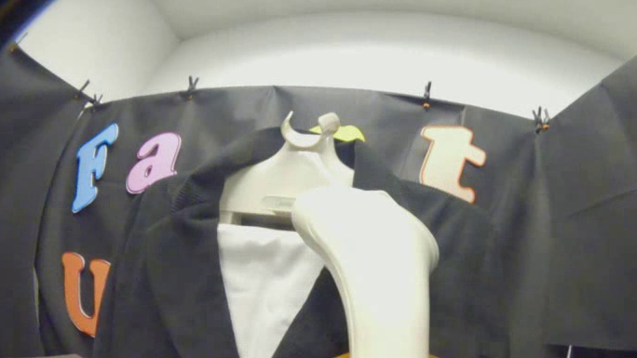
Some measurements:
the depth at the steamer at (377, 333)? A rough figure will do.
10 cm
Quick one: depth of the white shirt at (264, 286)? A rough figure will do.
23 cm
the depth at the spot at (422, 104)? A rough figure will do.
89 cm
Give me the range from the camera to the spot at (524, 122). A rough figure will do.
82 cm
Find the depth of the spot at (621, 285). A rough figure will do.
30 cm
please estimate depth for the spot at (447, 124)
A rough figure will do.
86 cm
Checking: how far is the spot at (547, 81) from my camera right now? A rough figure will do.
84 cm
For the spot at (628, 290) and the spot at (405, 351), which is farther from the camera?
the spot at (628, 290)
